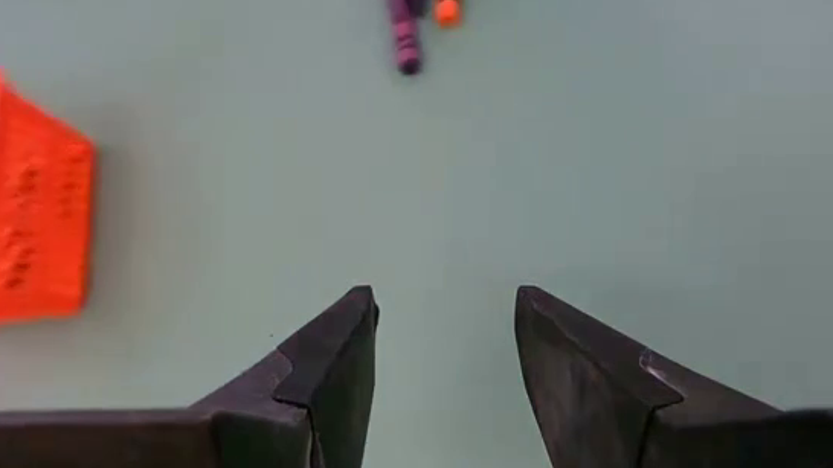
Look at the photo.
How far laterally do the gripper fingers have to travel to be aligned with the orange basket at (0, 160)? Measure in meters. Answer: Left by 0.177 meters
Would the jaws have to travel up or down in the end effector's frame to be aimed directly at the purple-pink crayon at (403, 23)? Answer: Up
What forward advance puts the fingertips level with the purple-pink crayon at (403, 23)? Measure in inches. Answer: Approximately 4.7 inches
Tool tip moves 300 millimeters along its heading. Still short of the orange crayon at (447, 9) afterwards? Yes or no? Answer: No
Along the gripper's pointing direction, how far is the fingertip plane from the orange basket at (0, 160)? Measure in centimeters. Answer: Approximately 10.4 centimeters
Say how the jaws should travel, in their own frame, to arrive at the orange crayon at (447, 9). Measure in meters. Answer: Right by 0.008 meters, up by 0.069 meters and forward by 0.113 meters
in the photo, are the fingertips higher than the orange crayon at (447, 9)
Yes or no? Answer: No
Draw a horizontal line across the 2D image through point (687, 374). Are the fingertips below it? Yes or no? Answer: No
